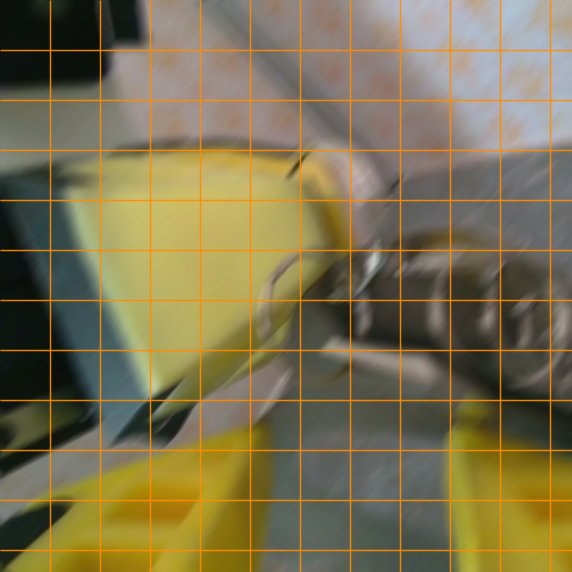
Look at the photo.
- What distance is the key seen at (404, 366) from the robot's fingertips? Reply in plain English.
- Estimated at 1.2 inches.
